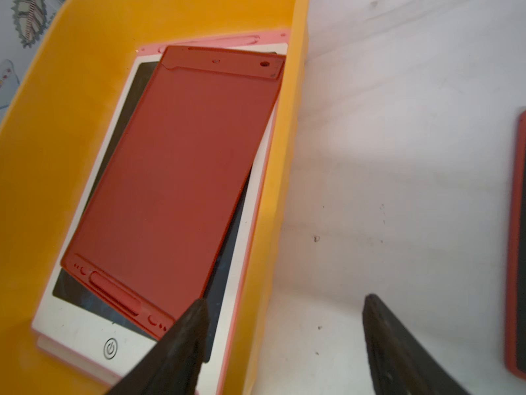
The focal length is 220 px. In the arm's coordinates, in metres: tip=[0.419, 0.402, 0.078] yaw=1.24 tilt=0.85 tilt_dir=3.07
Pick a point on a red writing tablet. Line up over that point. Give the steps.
Red writing tablet: pixel (175, 178)
Where the gripper would land: (308, 301)
Offset right in the image ≈ -0.099 m
Offset up in the image ≈ 0.082 m
Image right, in the arm's axes = (cos(yaw), sin(yaw)) = (cos(1.24), sin(1.24)) = (0.325, 0.946)
Image up, in the arm's axes = (-sin(yaw), cos(yaw)) = (-0.946, 0.325)
Move = offset right × image right + offset up × image up = -0.099 × (0.325, 0.946) + 0.082 × (-0.946, 0.325) = (-0.110, -0.067) m
Target = tip + move = (0.419, 0.402) + (-0.110, -0.067) = (0.309, 0.335) m
Length of the move = √((-0.110)² + (-0.067)²) = 0.129 m
Lined up before moving (within 0.02 m)? 0.129 ≥ 0.02, so no
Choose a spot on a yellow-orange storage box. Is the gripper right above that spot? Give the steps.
Yellow-orange storage box: pixel (42, 137)
Where the gripper would land: (308, 301)
Offset right in the image ≈ -0.210 m
Offset up in the image ≈ 0.115 m
Image right, in the arm's axes = (cos(yaw), sin(yaw)) = (cos(1.24), sin(1.24)) = (0.325, 0.946)
Image up, in the arm's axes = (-sin(yaw), cos(yaw)) = (-0.946, 0.325)
Move = offset right × image right + offset up × image up = -0.210 × (0.325, 0.946) + 0.115 × (-0.946, 0.325) = (-0.177, -0.161) m
Target = tip + move = (0.419, 0.402) + (-0.177, -0.161) = (0.242, 0.241) m
Length of the move = √((-0.177)² + (-0.161)²) = 0.239 m
Lined up (within 0.02 m)? 0.239 ≥ 0.02, so no
